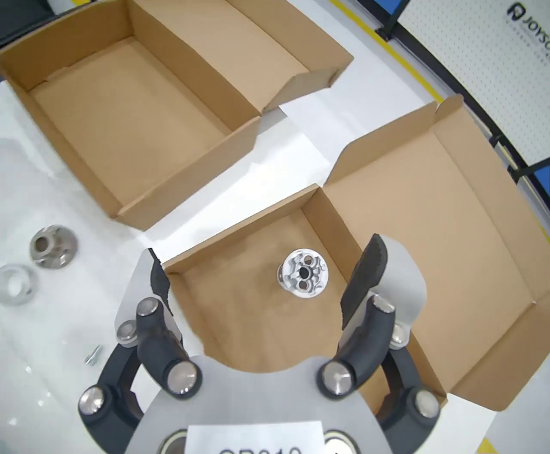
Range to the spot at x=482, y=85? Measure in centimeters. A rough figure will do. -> 105 cm
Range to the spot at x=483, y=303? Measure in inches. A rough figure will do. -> 10 in
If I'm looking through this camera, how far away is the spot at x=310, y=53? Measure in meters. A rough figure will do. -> 0.35 m
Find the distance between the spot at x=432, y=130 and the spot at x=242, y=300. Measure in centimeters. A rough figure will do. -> 35 cm
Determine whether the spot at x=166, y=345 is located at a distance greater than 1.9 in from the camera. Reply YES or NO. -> YES
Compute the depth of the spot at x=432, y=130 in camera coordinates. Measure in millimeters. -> 270 mm
